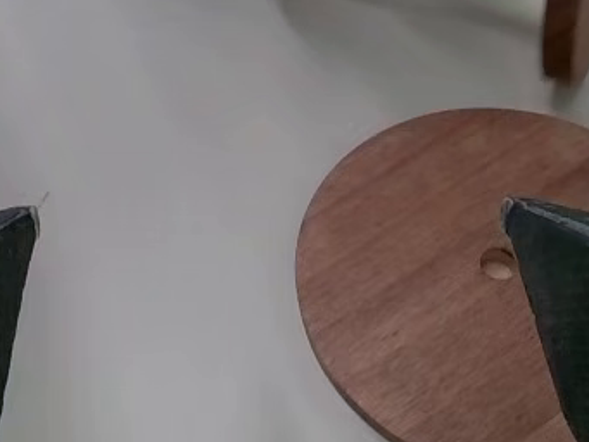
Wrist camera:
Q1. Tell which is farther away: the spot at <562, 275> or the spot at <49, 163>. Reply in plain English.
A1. The farther one is the spot at <49, 163>.

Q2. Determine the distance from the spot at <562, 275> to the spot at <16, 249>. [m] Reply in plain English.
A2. Roughly 0.07 m in a straight line.

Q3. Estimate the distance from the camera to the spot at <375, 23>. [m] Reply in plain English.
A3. It's 0.33 m away.

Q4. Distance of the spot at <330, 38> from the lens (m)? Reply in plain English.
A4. Approximately 0.33 m.

